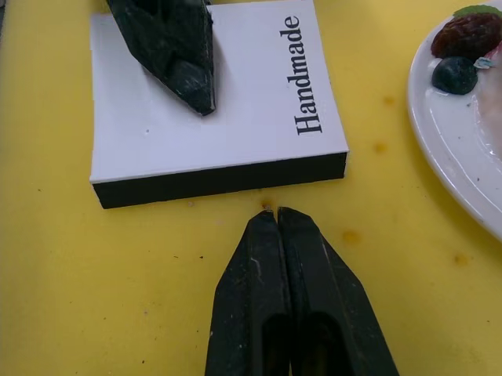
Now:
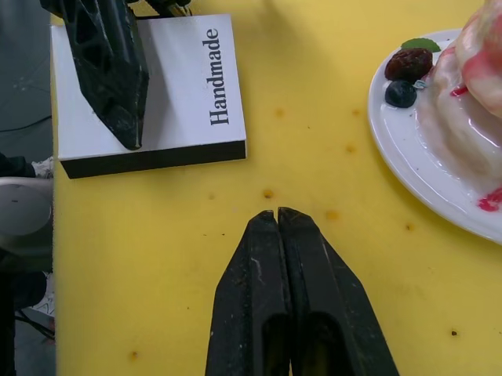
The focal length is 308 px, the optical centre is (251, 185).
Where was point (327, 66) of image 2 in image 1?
[353, 39]
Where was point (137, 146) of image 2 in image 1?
moved
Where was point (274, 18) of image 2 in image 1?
out of view
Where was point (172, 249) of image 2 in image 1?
[131, 270]
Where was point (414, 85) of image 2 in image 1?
[475, 64]
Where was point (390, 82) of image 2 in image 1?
[439, 60]
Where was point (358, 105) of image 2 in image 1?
[393, 90]
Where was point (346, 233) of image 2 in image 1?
[370, 263]
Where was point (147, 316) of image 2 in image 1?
[86, 366]
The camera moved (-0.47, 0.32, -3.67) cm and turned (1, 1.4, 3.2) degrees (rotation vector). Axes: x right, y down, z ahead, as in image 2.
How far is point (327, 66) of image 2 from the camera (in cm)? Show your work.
Same point in image 1: (353, 39)
Lens distortion: small
Corrected for the turn = (353, 39) rotated by (-1, -1.4, -3.2) degrees = (336, 41)
Disparity in y = 41 - 66 = -25 px
Pixels from centre = 41 - 185 = -144 px
Depth = (focal length · move down - pixels from centre · move ahead) / disparity = (308 · 0.32 - (-144) · (-3.67)) / (-25) = (98.56 - 528.48) / (-25) = -429.92 / (-25) = 17.2 cm
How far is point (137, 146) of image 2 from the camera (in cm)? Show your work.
Same point in image 1: it moved, so can't triangulate
Estimated depth ≈ 12.4 cm
